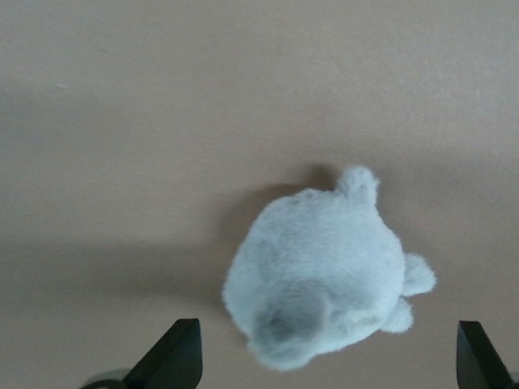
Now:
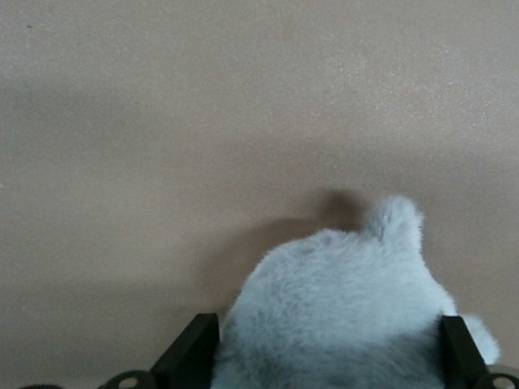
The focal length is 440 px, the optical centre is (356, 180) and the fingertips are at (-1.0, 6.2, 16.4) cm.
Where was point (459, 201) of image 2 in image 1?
[412, 173]
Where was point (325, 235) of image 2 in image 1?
[307, 192]
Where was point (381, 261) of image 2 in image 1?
[345, 209]
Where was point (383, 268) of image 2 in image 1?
[346, 213]
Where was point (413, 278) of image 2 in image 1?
[367, 221]
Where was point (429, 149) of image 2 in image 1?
[387, 133]
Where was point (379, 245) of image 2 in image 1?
[344, 199]
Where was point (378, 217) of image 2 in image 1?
[345, 181]
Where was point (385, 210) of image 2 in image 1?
[349, 176]
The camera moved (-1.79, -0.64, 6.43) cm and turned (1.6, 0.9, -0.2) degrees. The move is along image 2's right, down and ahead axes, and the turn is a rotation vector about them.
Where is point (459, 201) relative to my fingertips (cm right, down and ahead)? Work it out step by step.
Same point in image 1: (412, 173)
Lens distortion: small
With the camera's turn undone = (412, 173) rotated by (-1.6, -0.9, 0.2) degrees = (405, 185)
Parallax in x = 405 − 459 = -54 px
Pixels from centre = 405 − 356 = 49 px
Depth = (focal length × move right − pixels from centre × move ahead) / parallax = (440 × (-1.79) − 49 × 6.43) / (-54) = (-787.6 − 315.07) / (-54) = -1102.67 / (-54) = 20.4 cm
Right of the camera = (x − centre x) × depth / focal length = (459 − 356) × 20.4 / 440 = 4.8 cm
Down from the camera = (y − centre y) × depth / focal length = (201 − 180) × 20.4 / 440 = 1.0 cm
From the fingertips = (right, down, depth) − fingertips = (4.8, 1.0, 20.4) − (-1.0, 6.2, 16.4) = (5.8, -5.2, 4.0) cm
If I closed now, would that point be between the fingertips? no
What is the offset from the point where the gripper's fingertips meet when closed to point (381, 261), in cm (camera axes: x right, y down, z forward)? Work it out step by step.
Same point in image 1: (345, 209)
Lens distortion: small
With the camera's turn undone = (345, 209) rotated by (-1.6, -0.9, 0.2) degrees = (338, 221)
Parallax in x = 338 − 381 = -43 px
Pixels from centre = 338 − 356 = -18 px
Depth = (focal length × move right − pixels from centre × move ahead) / parallax = (440 × (-1.79) − (-18) × 6.43) / (-43) = (-787.6 − (-115.74)) / (-43) = -671.86 / (-43) = 15.6 cm
Right of the camera = (x − centre x) × depth / focal length = (381 − 356) × 15.6 / 440 = 0.9 cm
Down from the camera = (y − centre y) × depth / focal length = (261 − 180) × 15.6 / 440 = 2.9 cm
From the fingertips = (right, down, depth) − fingertips = (0.9, 2.9, 15.6) − (-1.0, 6.2, 16.4) = (1.9, -3.3, -0.8) cm
If I closed now, would that point be between the fingertips? no
